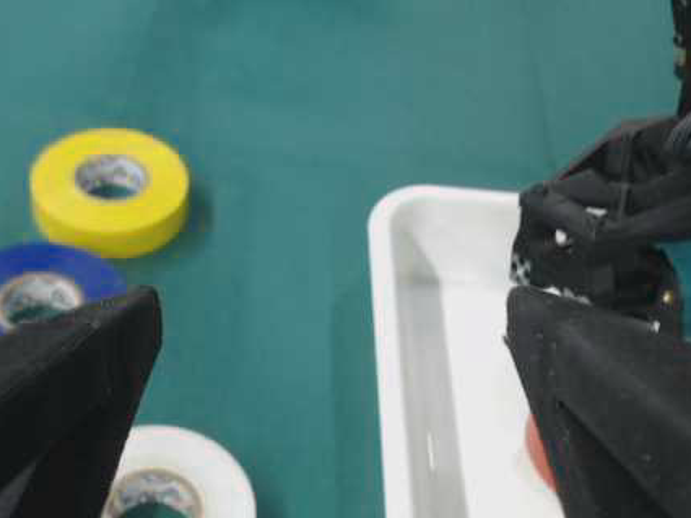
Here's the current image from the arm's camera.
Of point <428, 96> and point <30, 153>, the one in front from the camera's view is point <30, 153>.
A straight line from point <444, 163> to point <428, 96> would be 6.0 centimeters long.
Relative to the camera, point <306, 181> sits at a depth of 54.4 centimeters.
